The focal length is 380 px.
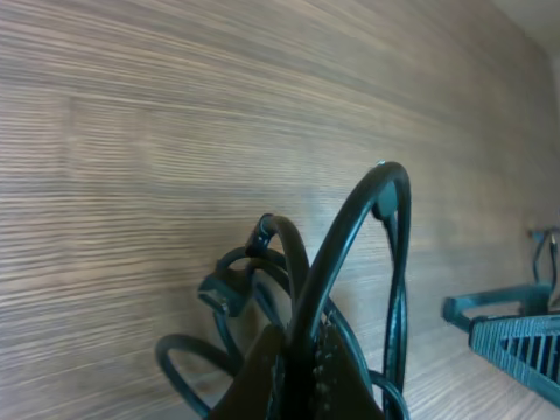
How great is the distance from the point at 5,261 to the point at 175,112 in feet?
0.381

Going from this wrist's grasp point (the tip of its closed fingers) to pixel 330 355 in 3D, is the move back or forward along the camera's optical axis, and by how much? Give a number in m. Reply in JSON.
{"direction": "back", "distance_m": 0.020}

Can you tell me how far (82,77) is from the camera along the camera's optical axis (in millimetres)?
201

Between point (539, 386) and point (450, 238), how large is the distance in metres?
0.261

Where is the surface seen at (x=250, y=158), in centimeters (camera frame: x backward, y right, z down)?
(-26.1, -2.0, -3.5)

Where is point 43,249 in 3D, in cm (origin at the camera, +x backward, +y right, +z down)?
(-18.2, -11.0, 1.8)

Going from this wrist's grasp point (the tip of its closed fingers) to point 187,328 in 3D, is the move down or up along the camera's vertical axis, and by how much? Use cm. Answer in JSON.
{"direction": "down", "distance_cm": 3.4}

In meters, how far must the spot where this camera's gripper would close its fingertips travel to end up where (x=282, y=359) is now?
0.014

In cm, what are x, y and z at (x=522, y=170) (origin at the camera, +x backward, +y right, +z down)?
(-59.6, 39.8, -6.4)

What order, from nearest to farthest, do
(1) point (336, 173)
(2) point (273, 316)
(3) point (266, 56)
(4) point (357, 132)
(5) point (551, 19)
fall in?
(2) point (273, 316), (3) point (266, 56), (1) point (336, 173), (4) point (357, 132), (5) point (551, 19)

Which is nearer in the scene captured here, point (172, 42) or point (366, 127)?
point (172, 42)

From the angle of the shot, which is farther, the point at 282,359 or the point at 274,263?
the point at 274,263

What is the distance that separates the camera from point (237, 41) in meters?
0.266

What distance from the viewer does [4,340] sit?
0.170 meters

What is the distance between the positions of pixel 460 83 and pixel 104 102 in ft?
1.453

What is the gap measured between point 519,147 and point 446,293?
348 mm

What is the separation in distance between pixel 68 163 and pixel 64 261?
0.158 feet

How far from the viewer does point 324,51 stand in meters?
0.323

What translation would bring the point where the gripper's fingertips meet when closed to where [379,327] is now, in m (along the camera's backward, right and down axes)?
(-0.233, 0.083, 0.069)

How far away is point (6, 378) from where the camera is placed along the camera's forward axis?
0.168m

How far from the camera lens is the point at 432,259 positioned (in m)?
0.394

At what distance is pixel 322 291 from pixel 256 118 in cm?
20.0

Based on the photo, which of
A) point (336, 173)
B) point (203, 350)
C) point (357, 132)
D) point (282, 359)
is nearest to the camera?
point (282, 359)

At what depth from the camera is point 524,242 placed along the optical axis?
0.567m

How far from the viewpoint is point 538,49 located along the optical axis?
2.399 feet

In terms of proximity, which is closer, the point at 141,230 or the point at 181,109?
the point at 141,230

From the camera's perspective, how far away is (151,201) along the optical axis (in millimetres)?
216
